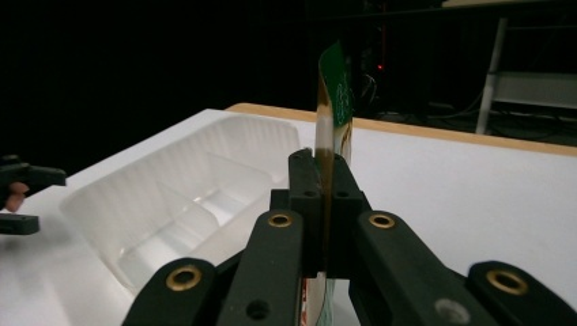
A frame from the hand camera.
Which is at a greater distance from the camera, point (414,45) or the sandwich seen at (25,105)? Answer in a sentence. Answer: I can't answer that: there isn't a sandwich in the photo.
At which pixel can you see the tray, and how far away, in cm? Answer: (184,197), 30.5 cm
